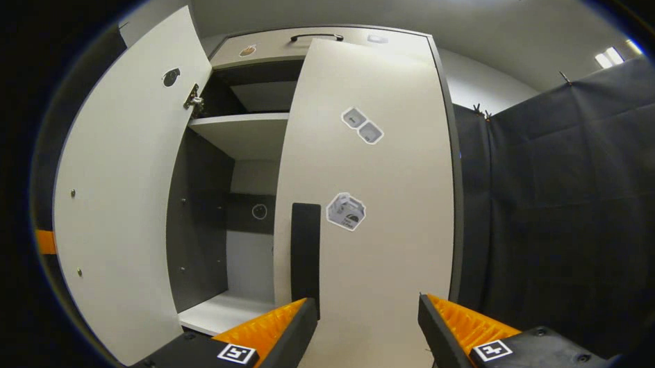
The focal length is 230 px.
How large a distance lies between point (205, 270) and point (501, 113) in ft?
5.20

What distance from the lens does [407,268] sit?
0.857 feet

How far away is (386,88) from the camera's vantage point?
328mm

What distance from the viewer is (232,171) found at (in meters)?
0.62

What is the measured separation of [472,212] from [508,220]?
0.20 metres

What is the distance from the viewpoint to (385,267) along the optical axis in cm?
26.1

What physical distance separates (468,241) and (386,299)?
862mm

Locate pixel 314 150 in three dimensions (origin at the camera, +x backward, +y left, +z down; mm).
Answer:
(-295, 19, -52)

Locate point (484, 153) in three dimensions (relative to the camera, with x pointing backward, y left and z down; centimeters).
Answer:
(-97.5, -84.3, -20.8)

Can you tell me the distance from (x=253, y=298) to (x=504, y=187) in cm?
121.1

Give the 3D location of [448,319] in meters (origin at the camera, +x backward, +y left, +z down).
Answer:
(-0.085, -0.063, 0.084)

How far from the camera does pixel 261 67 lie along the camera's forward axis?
1.388 ft

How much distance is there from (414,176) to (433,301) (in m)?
0.21

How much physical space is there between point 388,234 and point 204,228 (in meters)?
0.44

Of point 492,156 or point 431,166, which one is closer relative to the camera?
point 431,166

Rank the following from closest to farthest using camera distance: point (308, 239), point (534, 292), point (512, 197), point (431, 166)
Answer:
point (308, 239)
point (431, 166)
point (534, 292)
point (512, 197)

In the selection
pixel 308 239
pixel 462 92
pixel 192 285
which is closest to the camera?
pixel 308 239

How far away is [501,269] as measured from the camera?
743mm

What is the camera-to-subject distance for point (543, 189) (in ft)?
2.08

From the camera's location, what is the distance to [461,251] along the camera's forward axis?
26.9 centimetres

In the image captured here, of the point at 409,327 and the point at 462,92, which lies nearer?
the point at 409,327

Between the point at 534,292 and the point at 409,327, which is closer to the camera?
the point at 409,327

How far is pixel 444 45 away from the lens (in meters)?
1.48
